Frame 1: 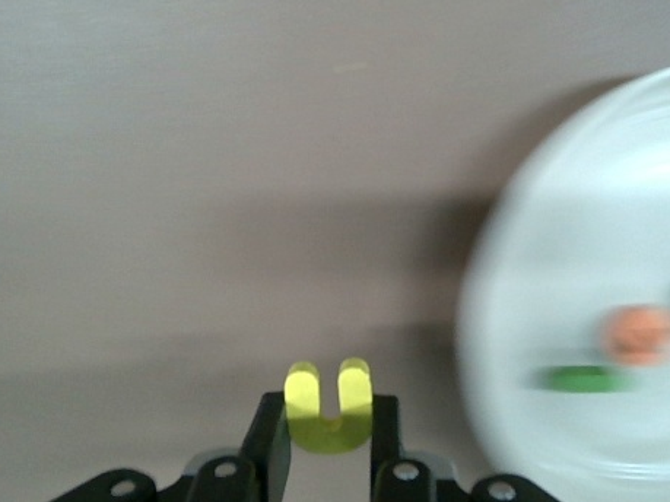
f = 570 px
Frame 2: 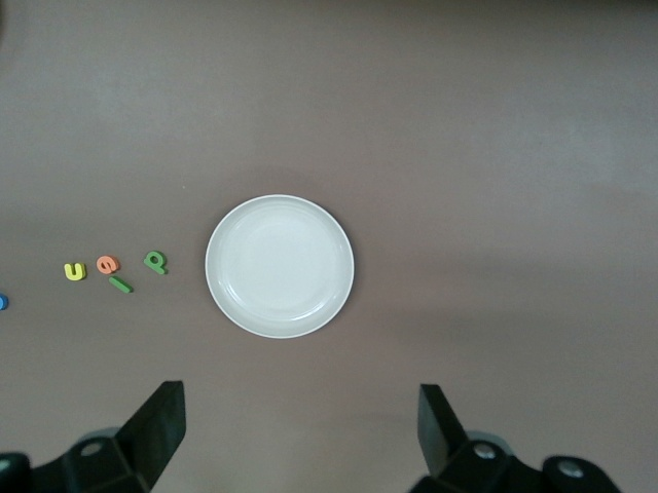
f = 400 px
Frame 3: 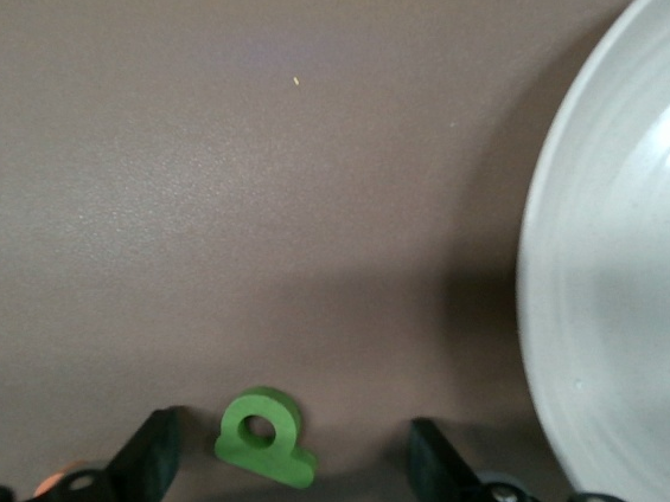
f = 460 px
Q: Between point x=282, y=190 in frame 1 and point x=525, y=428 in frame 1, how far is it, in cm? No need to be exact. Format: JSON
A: {"result_cm": 13}
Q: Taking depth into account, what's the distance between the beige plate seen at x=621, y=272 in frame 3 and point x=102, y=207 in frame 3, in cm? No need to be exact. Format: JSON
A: {"result_cm": 16}
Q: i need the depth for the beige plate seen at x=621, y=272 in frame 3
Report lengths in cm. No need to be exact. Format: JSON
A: {"result_cm": 13}
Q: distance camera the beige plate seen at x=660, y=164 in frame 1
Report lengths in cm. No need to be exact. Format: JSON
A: {"result_cm": 21}
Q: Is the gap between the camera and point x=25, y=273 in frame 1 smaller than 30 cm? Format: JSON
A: {"result": true}
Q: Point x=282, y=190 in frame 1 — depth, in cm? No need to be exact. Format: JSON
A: {"result_cm": 21}
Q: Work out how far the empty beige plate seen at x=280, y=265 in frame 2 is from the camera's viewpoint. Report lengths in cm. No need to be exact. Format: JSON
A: {"result_cm": 55}
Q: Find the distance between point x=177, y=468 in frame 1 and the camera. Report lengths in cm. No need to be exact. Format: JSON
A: {"result_cm": 23}
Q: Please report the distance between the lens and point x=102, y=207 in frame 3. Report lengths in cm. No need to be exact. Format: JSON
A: {"result_cm": 15}
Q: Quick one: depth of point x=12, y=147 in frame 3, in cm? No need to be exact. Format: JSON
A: {"result_cm": 15}
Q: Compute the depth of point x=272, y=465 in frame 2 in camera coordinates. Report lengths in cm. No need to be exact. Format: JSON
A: {"result_cm": 62}
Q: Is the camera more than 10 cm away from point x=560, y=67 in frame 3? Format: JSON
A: {"result": true}
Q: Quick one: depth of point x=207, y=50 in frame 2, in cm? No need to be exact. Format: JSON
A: {"result_cm": 50}
